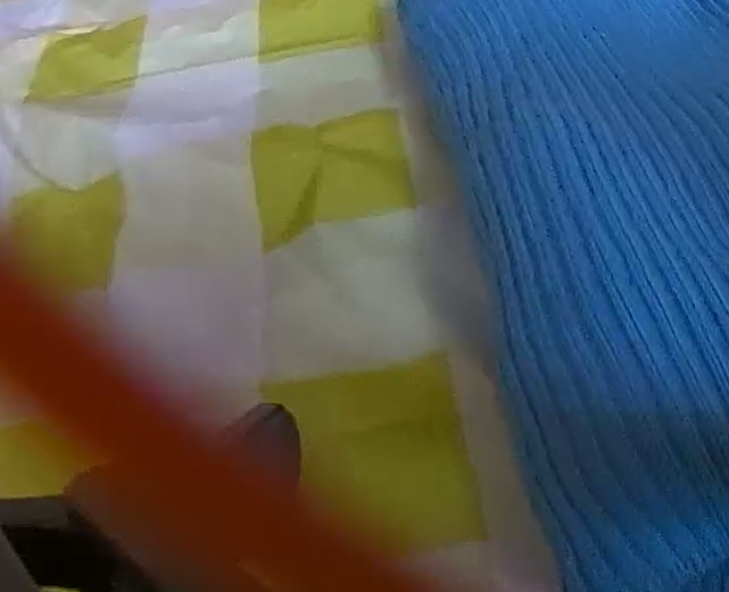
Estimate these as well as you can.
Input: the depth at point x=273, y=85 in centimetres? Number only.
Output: 33.5
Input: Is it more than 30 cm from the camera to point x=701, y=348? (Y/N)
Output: N
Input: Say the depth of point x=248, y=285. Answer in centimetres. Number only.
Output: 26.9
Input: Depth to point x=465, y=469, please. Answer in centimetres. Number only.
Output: 21.3
